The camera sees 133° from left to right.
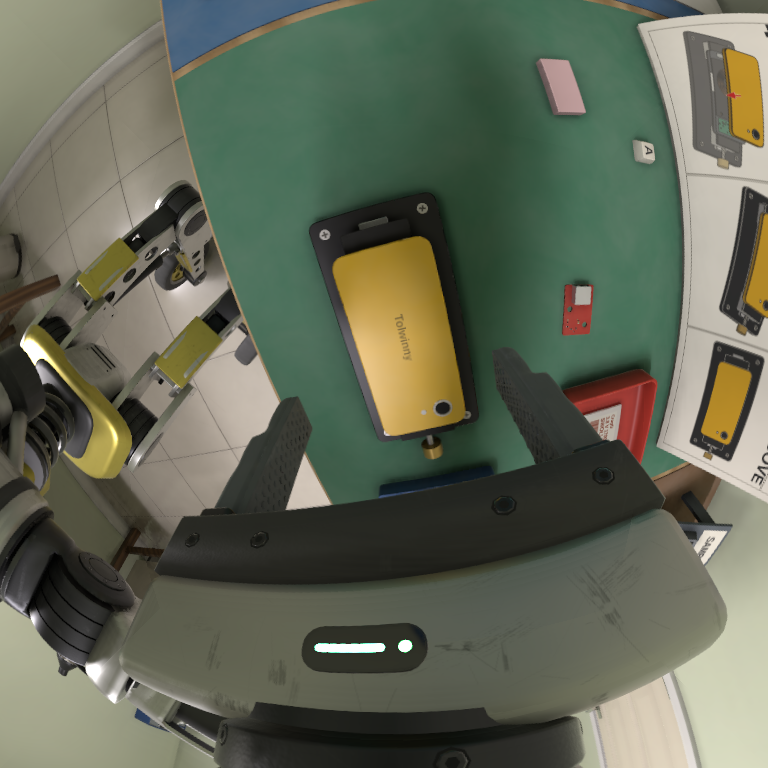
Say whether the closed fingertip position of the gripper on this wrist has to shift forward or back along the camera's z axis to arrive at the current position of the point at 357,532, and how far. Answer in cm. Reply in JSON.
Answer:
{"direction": "back", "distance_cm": 9.3}

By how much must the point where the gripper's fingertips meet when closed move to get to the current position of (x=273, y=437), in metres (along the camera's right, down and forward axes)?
(-0.050, 0.018, -0.027)

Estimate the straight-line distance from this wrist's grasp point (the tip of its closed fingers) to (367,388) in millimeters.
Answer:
95

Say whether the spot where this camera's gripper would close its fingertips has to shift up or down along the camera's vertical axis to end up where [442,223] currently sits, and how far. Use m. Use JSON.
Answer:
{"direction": "up", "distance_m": 0.109}

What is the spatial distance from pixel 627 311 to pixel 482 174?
16.1 centimetres

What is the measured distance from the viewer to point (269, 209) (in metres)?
0.194

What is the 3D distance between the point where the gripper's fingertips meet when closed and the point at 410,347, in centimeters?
5.4

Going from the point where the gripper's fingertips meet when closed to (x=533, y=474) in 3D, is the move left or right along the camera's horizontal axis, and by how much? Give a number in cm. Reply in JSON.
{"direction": "right", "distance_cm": 2.3}

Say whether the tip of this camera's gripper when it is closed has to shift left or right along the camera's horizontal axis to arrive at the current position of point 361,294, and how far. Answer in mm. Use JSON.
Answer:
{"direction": "left", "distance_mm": 19}

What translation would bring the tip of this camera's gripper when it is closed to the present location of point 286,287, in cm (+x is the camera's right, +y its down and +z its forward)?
(-7.4, -7.1, 6.7)

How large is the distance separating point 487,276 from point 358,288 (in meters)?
0.093

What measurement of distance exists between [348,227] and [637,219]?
0.728 feet

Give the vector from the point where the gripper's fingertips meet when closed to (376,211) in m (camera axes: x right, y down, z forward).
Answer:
(-0.011, -0.111, 0.036)

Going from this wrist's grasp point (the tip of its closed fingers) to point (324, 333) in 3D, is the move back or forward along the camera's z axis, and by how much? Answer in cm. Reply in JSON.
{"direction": "forward", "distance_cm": 8.3}

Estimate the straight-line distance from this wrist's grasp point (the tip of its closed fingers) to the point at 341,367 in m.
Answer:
0.103

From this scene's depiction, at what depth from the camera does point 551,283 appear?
0.213 meters

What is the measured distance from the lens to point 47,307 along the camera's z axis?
1.188ft

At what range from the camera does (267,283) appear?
0.218 metres

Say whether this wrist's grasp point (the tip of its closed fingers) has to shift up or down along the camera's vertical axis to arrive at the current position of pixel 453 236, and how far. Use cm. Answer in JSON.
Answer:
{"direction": "up", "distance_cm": 10.1}

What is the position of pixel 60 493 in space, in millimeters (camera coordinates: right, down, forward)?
(-1981, 671, 1257)
